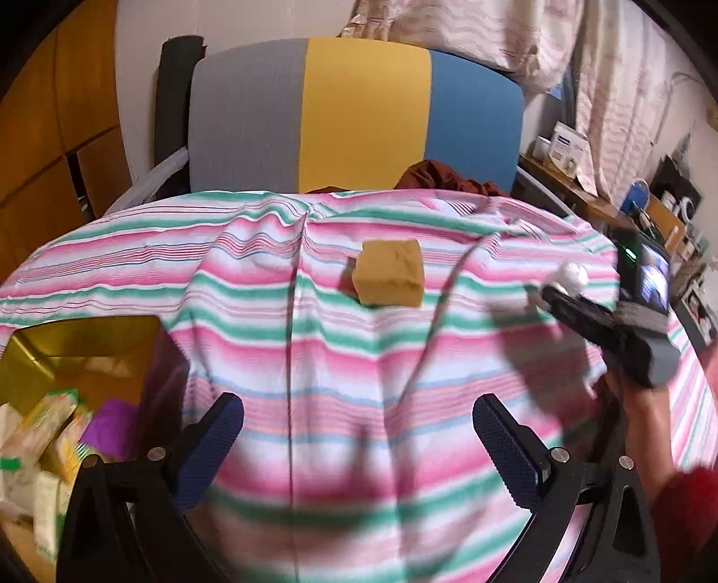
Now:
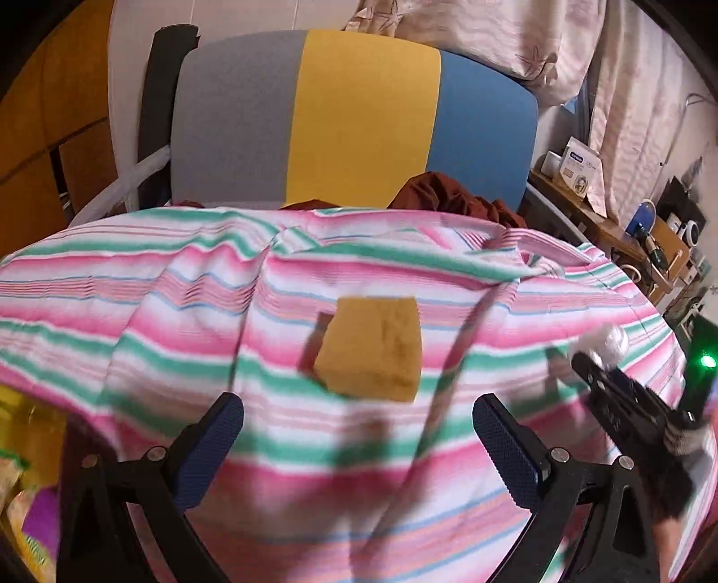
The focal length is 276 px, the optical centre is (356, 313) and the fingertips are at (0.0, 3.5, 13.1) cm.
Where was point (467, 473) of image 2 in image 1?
[468, 356]
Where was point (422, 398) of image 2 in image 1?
[427, 305]
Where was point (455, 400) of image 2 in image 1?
[452, 303]
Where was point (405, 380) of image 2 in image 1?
[414, 283]
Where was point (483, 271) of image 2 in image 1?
[469, 227]
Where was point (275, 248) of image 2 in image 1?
[310, 215]
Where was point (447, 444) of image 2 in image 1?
[450, 329]
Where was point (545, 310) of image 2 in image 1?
[525, 259]
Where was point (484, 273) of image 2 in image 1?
[470, 228]
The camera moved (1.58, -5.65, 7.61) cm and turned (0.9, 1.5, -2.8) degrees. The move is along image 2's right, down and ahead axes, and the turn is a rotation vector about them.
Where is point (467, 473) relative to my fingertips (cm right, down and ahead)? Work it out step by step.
In image 1: (468, 356)
Lens distortion: too large to triangulate
Depth by eye ≈ 14.1 cm
Right of the camera ≈ 6.9 cm
Down from the camera ≈ 10.0 cm
From the fingertips = (right, down, depth) - fingertips = (6.9, 10.0, 14.1) - (0.0, 3.5, 13.1) = (6.9, 6.5, 1.0) cm
Between the fingers? no
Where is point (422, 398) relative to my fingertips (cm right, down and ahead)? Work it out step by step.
In image 1: (427, 305)
Lens distortion: small
With the camera's turn undone = (427, 305) rotated by (-0.9, -1.5, 2.8) degrees = (420, 313)
Shift in y = 313 - 398 = -85 px
Pixels from centre = 313 - 313 = 0 px
Depth = (focal length * move down - pixels from centre * move ahead) / shift = (276 * (-5.65) - 0 * 7.61) / (-85) = (-1559.4 - 0) / (-85) = -1559.4 / (-85) = 18.3 cm
Right of the camera ≈ 4.6 cm
Down from the camera ≈ 5.9 cm
From the fingertips = (right, down, depth) - fingertips = (4.6, 5.9, 18.3) - (0.0, 3.5, 13.1) = (4.6, 2.4, 5.2) cm
Between the fingers? no
